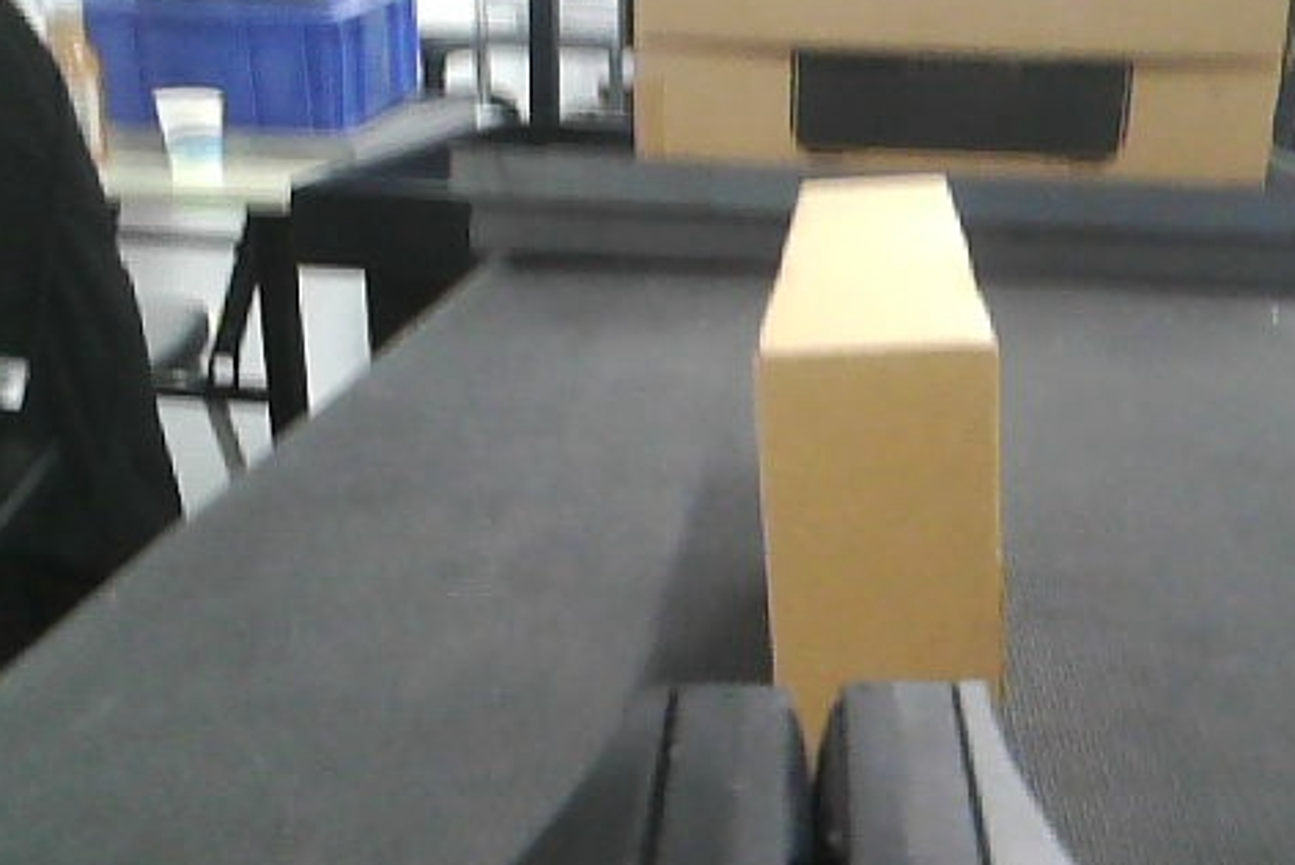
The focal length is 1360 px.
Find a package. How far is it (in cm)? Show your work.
Position in the image: (876, 462)
Opposite edges: (760, 468), (998, 462)
Span in pixels = √((998 - 760)² + (468 - 462)²) = 238 px
Actual span ≈ 5.4 cm
Depth = focal length · actual span / span in pixels = 1360 · 5.4 / 238 = 30.9 cm
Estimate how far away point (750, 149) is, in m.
1.018
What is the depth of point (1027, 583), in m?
0.521
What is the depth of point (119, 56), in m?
1.753
